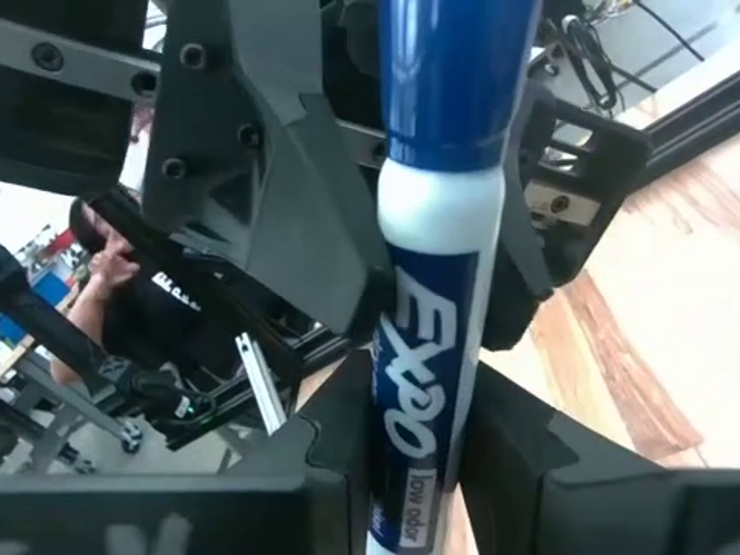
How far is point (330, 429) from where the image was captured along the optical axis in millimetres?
69

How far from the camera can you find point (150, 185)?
0.11 m

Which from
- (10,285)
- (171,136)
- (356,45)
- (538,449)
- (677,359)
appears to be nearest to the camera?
(538,449)

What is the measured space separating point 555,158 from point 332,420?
0.13 meters

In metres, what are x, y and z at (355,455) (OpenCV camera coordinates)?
(-0.002, 0.024, 0.066)

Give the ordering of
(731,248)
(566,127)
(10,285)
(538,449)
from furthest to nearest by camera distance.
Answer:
(10,285) → (731,248) → (566,127) → (538,449)

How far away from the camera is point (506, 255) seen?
0.08 m

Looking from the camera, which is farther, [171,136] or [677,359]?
[677,359]

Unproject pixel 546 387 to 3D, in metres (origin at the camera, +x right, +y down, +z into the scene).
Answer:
(0.145, 0.091, 0.414)

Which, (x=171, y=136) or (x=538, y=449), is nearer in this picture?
(x=538, y=449)

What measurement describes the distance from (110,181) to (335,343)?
0.55 metres

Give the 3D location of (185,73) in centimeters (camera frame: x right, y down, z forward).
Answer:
(-3.9, -4.3, 10.4)

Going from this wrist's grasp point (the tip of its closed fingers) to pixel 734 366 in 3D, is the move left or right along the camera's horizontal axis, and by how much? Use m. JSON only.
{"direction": "right", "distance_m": 0.229}

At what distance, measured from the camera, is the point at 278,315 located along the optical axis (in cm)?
68.2

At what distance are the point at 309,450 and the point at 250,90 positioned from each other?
0.210 feet

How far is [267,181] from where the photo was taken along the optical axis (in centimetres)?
8.7

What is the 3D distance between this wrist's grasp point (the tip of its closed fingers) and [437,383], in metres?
0.04

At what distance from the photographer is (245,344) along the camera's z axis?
0.65m

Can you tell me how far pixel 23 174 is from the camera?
119mm

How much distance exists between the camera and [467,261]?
0.211ft

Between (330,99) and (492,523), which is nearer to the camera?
(492,523)

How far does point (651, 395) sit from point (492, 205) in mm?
351

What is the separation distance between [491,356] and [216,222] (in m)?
0.41

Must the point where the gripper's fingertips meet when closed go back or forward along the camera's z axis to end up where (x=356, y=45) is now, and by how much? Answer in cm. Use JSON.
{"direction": "forward", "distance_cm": 2.2}

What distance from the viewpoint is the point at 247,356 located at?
64.9cm

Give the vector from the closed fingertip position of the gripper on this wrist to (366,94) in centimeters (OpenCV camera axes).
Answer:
(-1.0, -6.9, 2.7)

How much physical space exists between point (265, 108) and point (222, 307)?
57.4cm
